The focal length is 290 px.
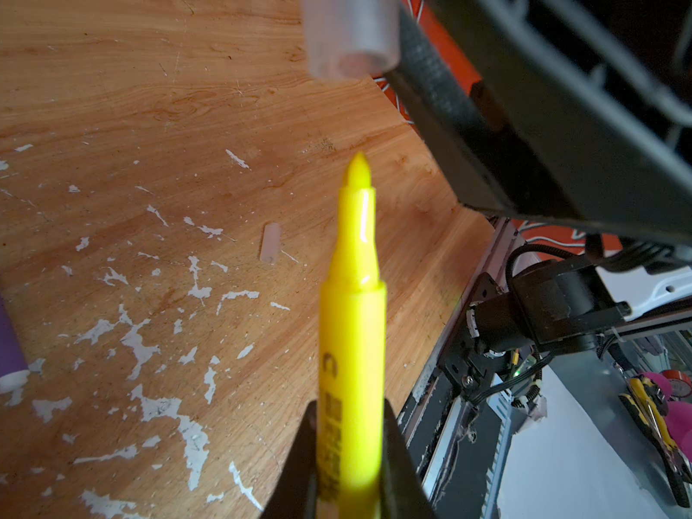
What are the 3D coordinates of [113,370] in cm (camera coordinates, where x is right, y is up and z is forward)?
(-15.0, -6.7, 18.9)

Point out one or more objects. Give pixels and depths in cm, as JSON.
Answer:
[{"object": "yellow felt-tip pen", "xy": [354, 315], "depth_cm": 5.9}]

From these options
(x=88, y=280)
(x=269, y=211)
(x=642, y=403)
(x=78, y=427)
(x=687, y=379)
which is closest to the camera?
(x=78, y=427)

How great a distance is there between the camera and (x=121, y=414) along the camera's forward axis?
0.183m

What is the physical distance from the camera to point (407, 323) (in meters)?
0.340

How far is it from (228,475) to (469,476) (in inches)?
9.24

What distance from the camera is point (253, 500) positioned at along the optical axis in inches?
7.90

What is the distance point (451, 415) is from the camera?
0.323 m

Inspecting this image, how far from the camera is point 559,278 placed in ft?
0.945

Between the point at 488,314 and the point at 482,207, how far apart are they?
32.0 centimetres

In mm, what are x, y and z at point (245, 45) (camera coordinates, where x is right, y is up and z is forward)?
(-142, 280, 397)

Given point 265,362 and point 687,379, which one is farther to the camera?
point 687,379

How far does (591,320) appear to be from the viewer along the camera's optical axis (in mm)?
270

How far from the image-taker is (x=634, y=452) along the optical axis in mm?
482

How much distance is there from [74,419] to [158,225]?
5.23 inches

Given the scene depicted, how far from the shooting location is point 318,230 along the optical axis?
1.076 feet

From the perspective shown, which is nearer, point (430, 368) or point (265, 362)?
point (265, 362)

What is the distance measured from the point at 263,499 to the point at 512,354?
35.2 centimetres
